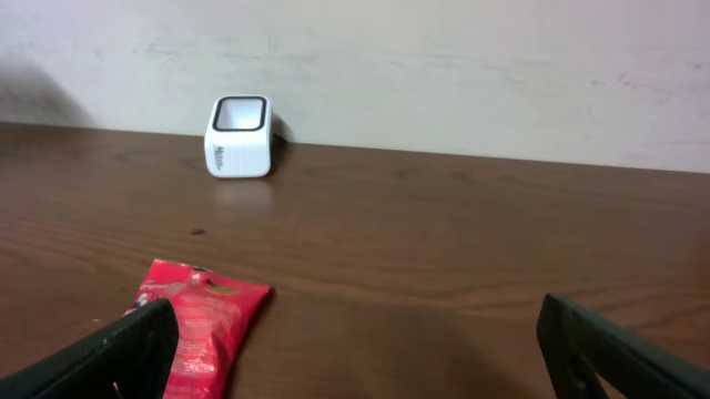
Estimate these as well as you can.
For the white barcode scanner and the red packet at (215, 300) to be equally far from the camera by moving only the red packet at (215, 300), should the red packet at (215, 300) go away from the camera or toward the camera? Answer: Away from the camera.
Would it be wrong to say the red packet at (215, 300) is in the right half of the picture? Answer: Yes.
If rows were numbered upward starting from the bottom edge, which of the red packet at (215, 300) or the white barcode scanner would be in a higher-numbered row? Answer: The white barcode scanner.
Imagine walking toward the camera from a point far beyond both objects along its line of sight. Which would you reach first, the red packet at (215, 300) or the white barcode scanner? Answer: The white barcode scanner.
